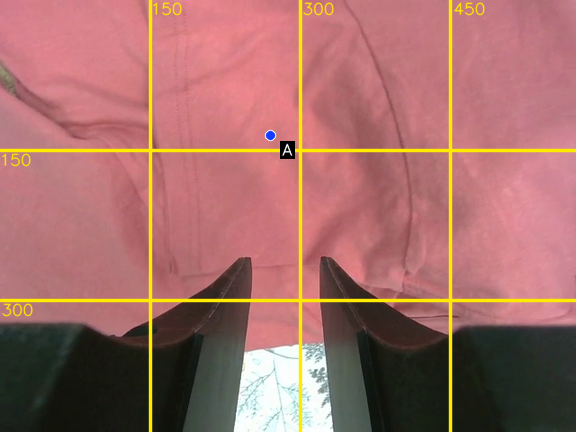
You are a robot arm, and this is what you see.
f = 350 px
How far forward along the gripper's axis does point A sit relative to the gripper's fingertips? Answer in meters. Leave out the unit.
0.114
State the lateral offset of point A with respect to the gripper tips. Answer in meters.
left by 0.011
